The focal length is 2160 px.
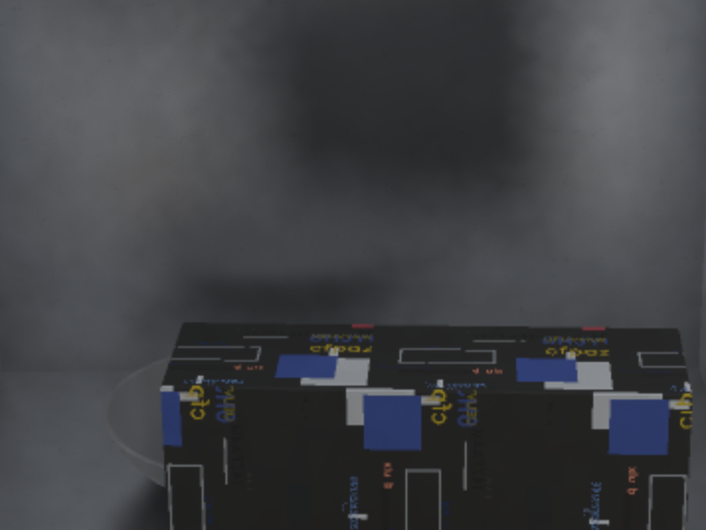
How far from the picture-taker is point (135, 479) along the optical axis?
1085 millimetres

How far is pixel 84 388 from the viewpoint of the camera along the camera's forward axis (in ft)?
3.899

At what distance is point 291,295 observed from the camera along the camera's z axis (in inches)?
46.94

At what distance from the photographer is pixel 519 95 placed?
3.772 ft

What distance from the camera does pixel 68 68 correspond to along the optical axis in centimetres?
114.6

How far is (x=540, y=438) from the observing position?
2.764 feet

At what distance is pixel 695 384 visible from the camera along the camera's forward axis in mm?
1185

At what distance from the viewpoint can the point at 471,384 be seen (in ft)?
2.765
